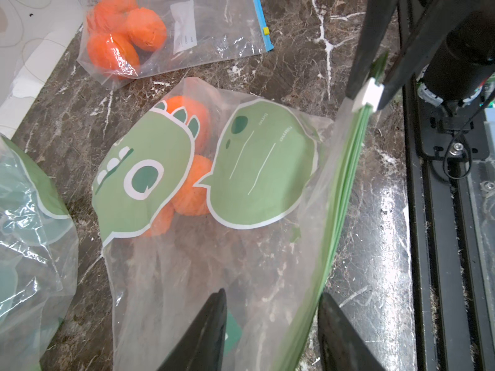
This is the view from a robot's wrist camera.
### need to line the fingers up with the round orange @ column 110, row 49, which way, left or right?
Left

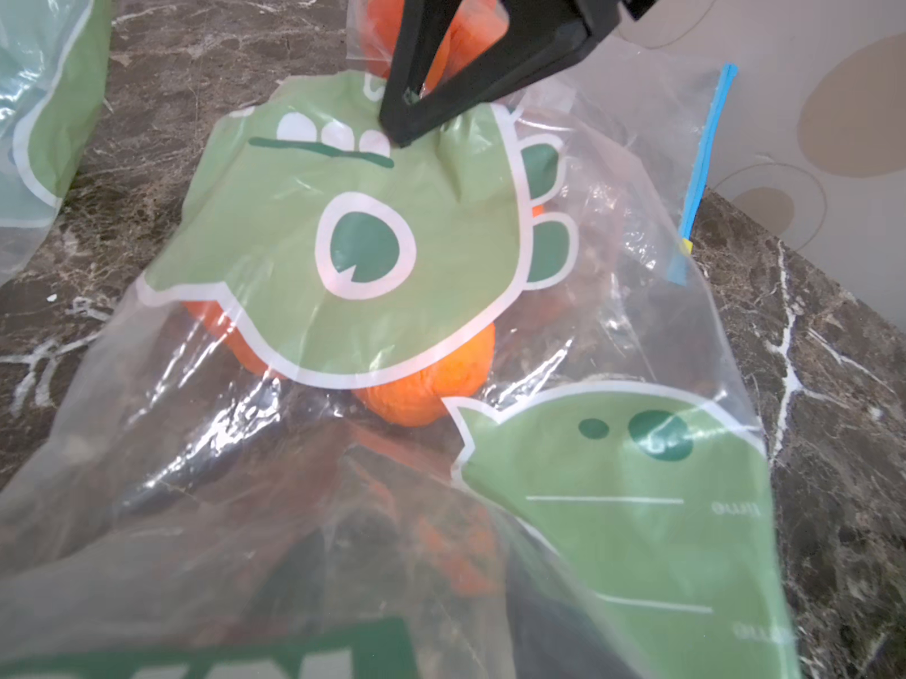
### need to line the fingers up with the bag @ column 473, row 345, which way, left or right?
Right

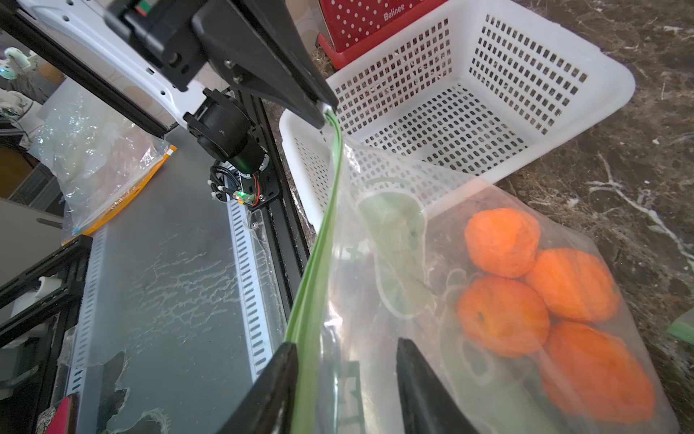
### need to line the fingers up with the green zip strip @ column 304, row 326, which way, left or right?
Left

